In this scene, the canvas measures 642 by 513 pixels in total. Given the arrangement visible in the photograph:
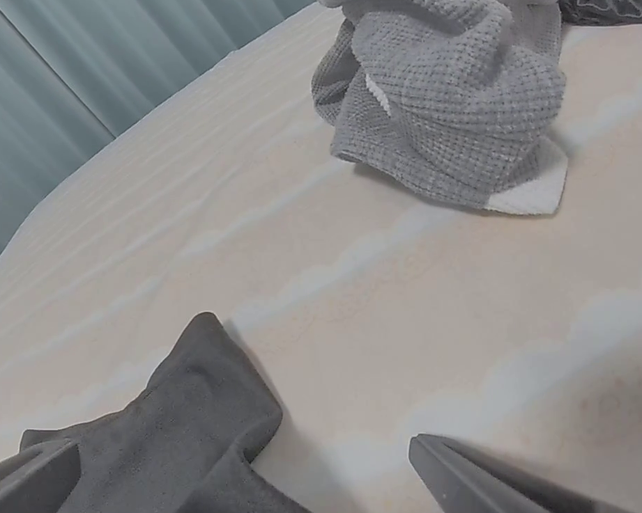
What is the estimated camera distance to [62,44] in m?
0.969

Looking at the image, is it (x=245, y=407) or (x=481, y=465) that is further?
(x=245, y=407)

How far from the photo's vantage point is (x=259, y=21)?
1.103 meters

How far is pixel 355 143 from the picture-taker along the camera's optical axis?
16.2 cm

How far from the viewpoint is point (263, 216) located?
0.700ft

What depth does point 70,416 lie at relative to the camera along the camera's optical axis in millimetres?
166

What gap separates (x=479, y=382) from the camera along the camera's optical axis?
101 mm

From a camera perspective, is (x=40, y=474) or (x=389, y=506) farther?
(x=389, y=506)

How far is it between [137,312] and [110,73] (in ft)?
4.221

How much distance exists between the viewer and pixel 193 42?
1094mm

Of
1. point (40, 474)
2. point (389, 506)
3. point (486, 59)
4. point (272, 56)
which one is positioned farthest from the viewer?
point (272, 56)

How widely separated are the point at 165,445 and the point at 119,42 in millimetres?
1378

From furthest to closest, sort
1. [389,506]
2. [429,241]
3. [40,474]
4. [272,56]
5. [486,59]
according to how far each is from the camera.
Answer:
[272,56]
[429,241]
[486,59]
[389,506]
[40,474]

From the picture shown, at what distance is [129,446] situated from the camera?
12.1 cm

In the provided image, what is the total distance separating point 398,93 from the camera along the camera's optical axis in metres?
0.129

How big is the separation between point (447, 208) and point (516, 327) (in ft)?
0.201

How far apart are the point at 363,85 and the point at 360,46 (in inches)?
1.15

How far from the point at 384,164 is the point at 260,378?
100 mm

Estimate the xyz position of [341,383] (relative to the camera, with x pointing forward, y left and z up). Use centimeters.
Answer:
(12.0, -0.8, -4.2)

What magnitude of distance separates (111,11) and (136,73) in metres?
0.242

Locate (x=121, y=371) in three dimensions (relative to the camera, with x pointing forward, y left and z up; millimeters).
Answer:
(174, 108, -64)

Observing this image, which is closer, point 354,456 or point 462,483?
point 462,483

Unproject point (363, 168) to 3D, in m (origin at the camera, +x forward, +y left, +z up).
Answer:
(0.199, -0.024, 0.048)
